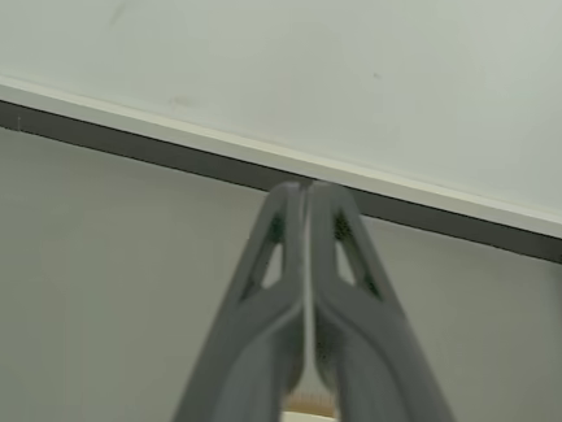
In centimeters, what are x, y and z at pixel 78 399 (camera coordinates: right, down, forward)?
(-17.6, 16.3, 56.7)

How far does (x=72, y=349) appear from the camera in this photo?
1.963 ft

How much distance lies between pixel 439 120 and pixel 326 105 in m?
0.130

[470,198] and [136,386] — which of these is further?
[470,198]

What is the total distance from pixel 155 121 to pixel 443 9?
34.6 cm

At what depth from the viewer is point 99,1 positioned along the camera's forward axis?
25.47 inches

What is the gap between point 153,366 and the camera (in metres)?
0.606

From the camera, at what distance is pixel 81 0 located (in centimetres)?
64.7

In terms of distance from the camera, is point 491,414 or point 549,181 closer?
point 491,414

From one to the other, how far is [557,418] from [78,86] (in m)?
0.636

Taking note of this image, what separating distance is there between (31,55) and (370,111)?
15.19 inches

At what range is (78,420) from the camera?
55.5cm

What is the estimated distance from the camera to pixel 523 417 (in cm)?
66.8

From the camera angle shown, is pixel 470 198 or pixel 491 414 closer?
pixel 491 414

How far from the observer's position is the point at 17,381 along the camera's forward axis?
22.24 inches

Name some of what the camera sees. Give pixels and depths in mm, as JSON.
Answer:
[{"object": "skirting", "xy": [108, 131], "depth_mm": 756}]

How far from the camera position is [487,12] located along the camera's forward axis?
2.035ft

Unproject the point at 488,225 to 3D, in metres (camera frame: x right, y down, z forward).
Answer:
(0.265, 0.018, 0.809)
